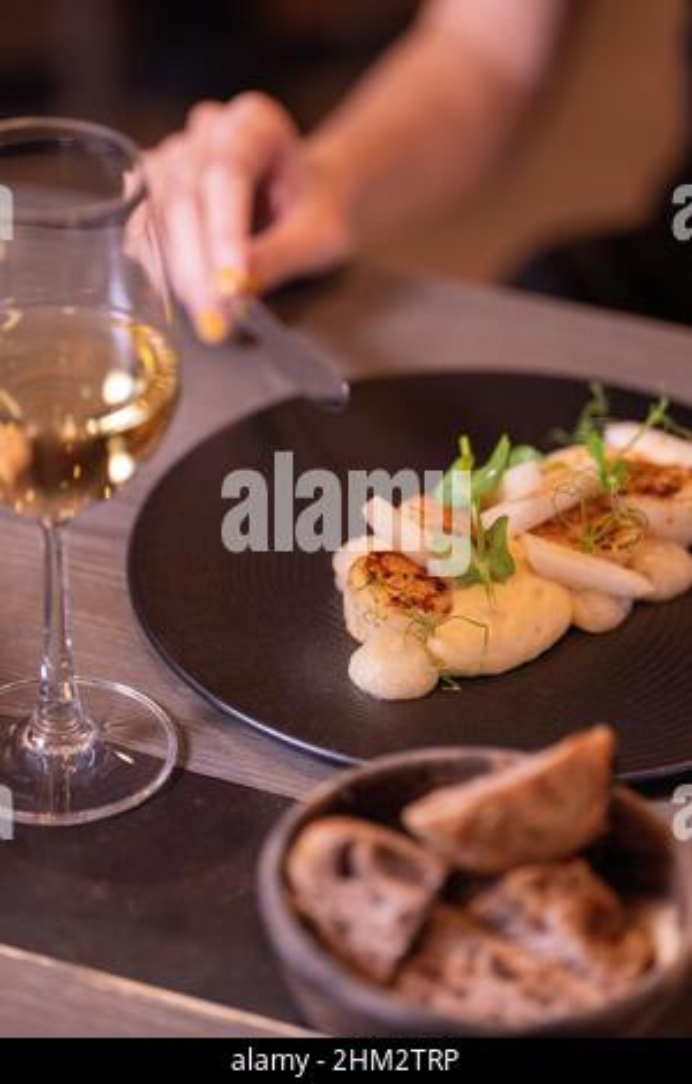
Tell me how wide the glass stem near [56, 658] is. Probably around 9 millimeters.
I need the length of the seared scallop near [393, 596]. I make the seared scallop near [393, 596] about 37 millimeters.
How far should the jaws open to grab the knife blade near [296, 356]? I'd say 17 millimeters.
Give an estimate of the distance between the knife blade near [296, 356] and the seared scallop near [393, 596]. It's about 224 millimeters.
